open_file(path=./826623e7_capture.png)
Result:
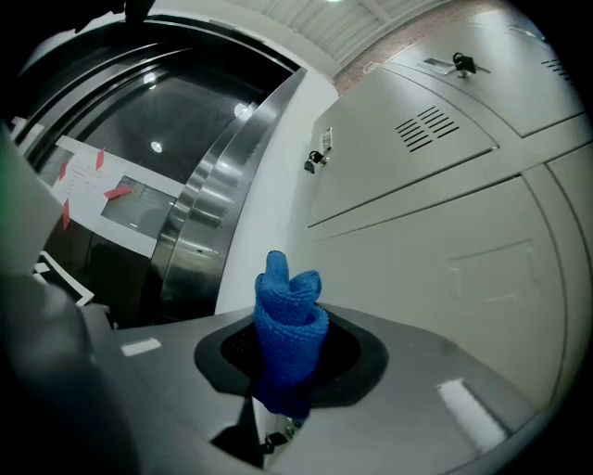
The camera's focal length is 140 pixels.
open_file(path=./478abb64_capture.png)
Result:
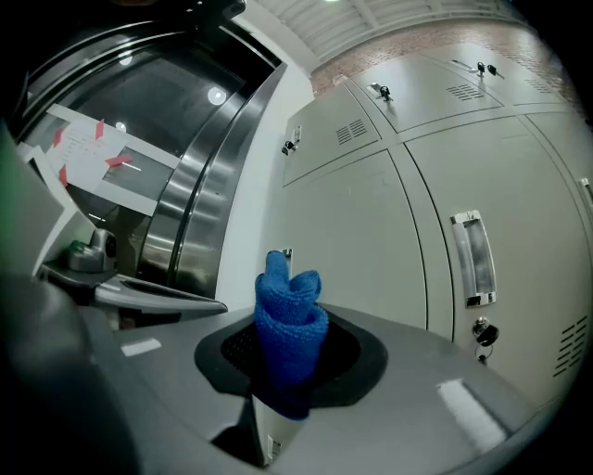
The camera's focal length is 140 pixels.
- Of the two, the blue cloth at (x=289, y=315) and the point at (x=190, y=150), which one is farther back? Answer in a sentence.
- The more distant is the point at (x=190, y=150).
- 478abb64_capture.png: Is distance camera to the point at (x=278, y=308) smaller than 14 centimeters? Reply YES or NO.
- YES
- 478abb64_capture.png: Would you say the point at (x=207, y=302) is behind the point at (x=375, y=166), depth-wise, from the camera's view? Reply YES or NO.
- NO
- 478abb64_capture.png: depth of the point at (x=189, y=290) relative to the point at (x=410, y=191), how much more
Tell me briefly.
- 3.9 centimeters, approximately.
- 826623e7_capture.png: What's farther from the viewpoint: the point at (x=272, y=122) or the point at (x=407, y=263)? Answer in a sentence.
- The point at (x=272, y=122) is more distant.
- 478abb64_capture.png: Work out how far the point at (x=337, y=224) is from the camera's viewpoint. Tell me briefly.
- Estimated at 22.0 centimeters.
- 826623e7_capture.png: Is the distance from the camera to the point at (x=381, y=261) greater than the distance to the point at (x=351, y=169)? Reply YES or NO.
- NO
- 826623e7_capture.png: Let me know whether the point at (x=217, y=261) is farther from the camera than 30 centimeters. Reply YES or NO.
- NO
